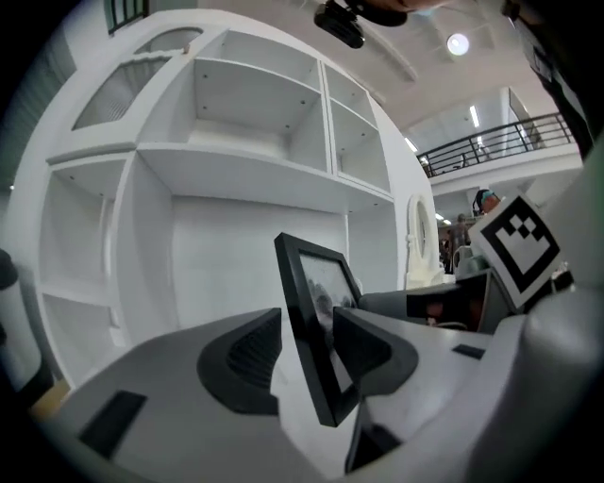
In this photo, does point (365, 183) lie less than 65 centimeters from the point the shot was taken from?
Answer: yep
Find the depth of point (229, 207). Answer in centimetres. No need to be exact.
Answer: approximately 43 centimeters
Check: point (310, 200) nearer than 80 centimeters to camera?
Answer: yep
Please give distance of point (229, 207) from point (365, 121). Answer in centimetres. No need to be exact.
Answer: approximately 59 centimeters
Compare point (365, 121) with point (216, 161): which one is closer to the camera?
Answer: point (216, 161)
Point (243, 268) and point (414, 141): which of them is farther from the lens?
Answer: point (414, 141)
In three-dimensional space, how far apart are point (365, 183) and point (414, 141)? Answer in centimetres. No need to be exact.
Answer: approximately 591 centimeters
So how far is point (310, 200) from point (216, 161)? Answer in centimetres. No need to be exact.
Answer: approximately 30 centimeters
